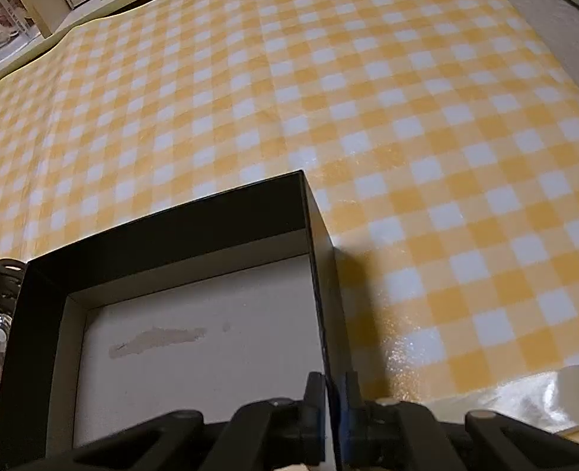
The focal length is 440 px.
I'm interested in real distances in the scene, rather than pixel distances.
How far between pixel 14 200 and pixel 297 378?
0.377 metres

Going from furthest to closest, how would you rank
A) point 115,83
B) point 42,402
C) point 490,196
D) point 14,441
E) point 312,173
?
point 115,83 → point 312,173 → point 490,196 → point 42,402 → point 14,441

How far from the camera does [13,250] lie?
37.3 cm

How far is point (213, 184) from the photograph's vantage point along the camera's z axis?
33.0cm

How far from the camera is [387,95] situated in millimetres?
329

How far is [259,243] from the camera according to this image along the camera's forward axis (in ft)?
0.831

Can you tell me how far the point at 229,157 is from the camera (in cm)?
34.0

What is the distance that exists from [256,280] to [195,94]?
22.2 centimetres

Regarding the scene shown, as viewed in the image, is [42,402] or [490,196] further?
[490,196]

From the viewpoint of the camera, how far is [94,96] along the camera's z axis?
461 millimetres

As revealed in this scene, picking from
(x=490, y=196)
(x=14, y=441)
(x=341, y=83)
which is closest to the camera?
(x=14, y=441)

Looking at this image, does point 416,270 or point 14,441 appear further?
point 416,270

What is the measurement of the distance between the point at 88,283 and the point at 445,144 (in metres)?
0.259

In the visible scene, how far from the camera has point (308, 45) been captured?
388mm

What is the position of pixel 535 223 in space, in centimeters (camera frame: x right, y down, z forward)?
(14.8, -0.9, 23.7)

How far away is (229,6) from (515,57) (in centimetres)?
32.6

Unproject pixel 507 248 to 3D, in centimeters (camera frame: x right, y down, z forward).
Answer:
(12.6, 0.6, 23.4)

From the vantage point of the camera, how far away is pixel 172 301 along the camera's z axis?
275 millimetres

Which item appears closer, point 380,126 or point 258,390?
point 258,390

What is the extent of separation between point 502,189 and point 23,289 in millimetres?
308

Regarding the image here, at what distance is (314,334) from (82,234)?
23.3cm

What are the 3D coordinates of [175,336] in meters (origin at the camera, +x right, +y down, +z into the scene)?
(-0.071, 0.061, 0.260)

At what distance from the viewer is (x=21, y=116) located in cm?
50.2
